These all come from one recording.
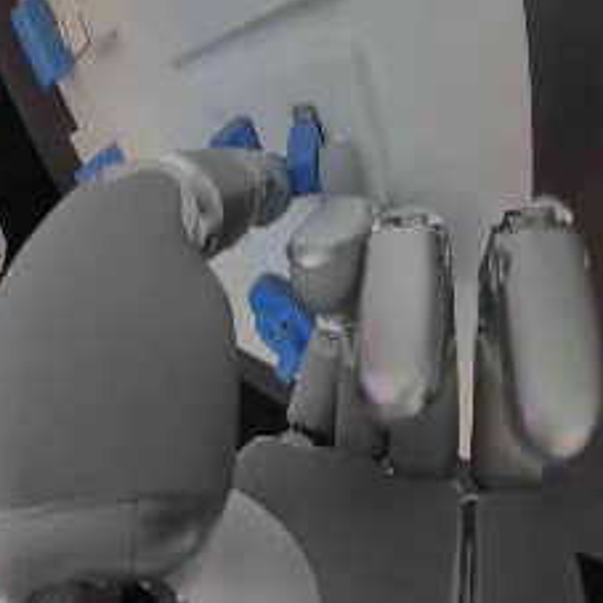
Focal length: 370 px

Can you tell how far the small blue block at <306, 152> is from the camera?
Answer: Approximately 0.119 meters
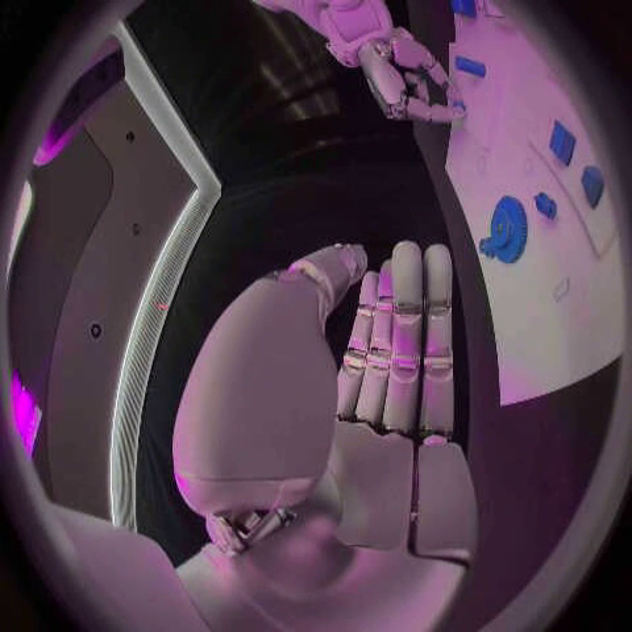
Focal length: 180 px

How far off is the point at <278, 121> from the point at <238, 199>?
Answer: Approximately 0.602 meters
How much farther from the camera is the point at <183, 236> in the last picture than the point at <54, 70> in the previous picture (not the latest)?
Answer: 1.124 meters
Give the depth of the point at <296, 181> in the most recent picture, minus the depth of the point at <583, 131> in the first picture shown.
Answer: 0.963 meters
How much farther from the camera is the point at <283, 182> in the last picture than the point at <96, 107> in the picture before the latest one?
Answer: 0.861 meters
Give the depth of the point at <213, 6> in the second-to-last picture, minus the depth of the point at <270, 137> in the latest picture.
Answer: -0.986 meters
